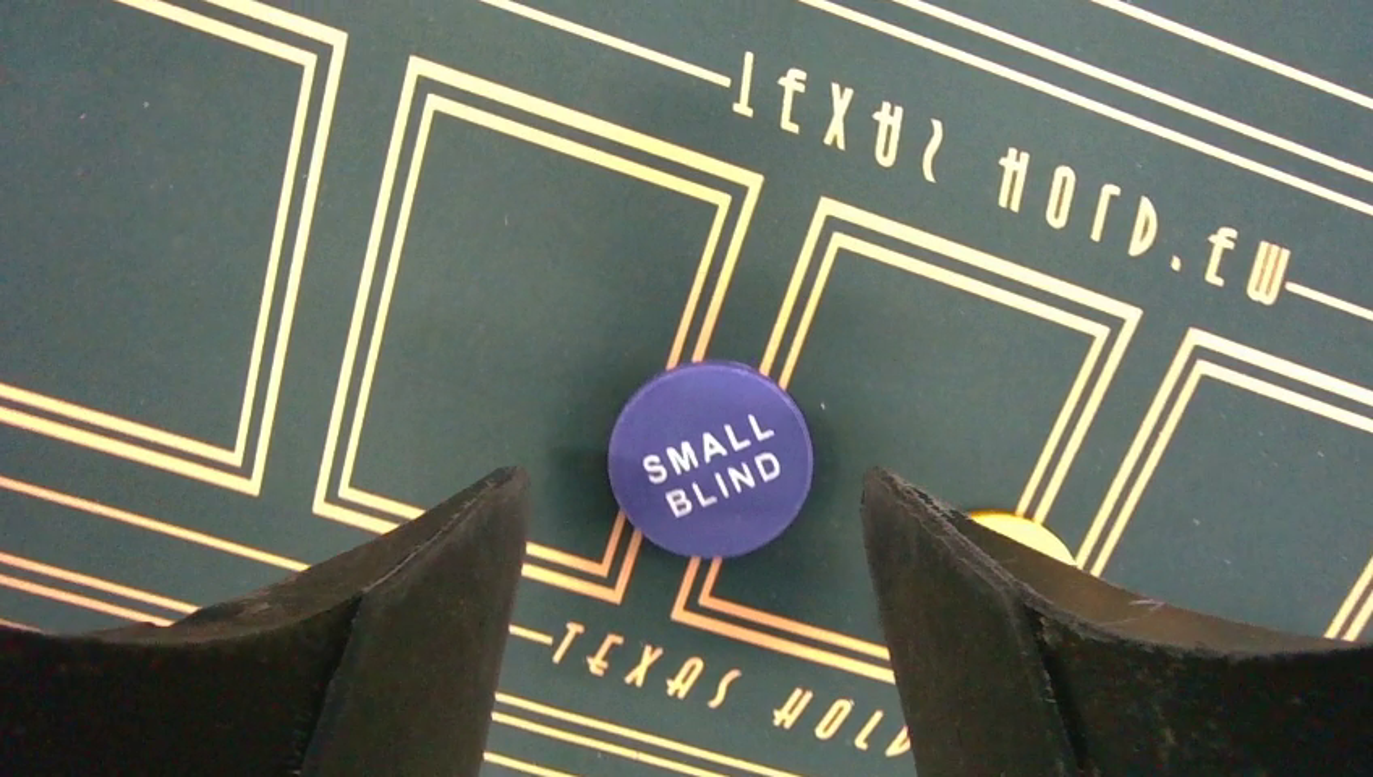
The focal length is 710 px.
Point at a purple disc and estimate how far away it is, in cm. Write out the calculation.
Location: (713, 457)
Edge pixels: (609, 458), (811, 458)
Size in the image = 811 - 609 = 202 px
Physical size ~ 4.7 cm
Distance = focal length * physical size / size in the image = 710 * 4.7 / 202 = 16.5 cm
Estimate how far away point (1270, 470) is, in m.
0.168
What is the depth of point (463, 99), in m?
0.148
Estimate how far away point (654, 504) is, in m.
0.166
